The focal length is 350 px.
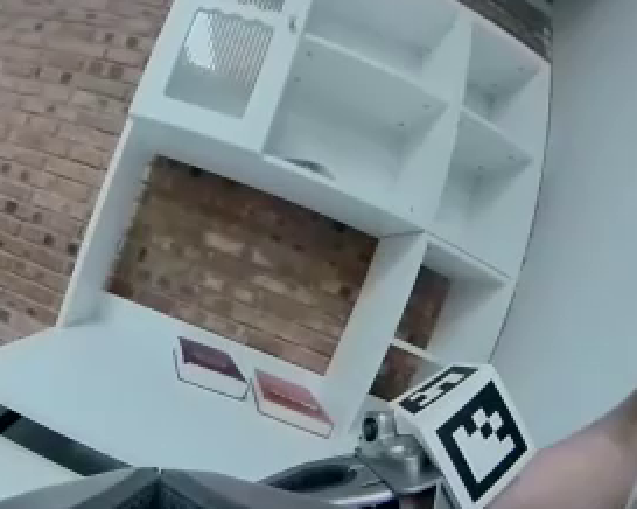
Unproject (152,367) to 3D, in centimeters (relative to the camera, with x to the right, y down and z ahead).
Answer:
(-35.0, 25.1, 69.1)

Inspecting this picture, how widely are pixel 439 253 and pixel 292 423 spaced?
1.816ft

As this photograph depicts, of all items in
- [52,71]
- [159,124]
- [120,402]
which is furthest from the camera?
[52,71]

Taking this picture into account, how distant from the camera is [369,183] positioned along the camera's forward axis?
111.0cm

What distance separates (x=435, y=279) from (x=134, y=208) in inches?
38.20

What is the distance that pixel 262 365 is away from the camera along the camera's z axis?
993mm

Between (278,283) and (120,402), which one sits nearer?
(120,402)

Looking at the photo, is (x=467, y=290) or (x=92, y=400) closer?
(x=92, y=400)

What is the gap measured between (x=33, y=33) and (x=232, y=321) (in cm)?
123.3

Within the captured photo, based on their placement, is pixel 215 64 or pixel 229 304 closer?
pixel 215 64

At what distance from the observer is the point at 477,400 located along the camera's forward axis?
0.211 meters

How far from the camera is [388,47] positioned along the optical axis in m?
1.172

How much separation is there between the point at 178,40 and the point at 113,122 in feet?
1.345

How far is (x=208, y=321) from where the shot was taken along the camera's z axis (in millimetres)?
1022

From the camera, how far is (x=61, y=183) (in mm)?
900

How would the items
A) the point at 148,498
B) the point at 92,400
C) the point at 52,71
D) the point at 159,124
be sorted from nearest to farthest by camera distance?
the point at 148,498 → the point at 92,400 → the point at 159,124 → the point at 52,71

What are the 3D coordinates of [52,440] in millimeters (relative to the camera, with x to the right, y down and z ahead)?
(-486, 367, 488)

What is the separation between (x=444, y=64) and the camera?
104.0 centimetres

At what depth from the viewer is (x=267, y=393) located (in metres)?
0.783

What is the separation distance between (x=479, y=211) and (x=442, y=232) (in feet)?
1.176

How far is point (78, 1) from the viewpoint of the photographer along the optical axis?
0.934m

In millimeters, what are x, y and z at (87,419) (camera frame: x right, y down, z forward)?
(-289, 221, 363)

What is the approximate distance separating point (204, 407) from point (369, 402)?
1.986 ft
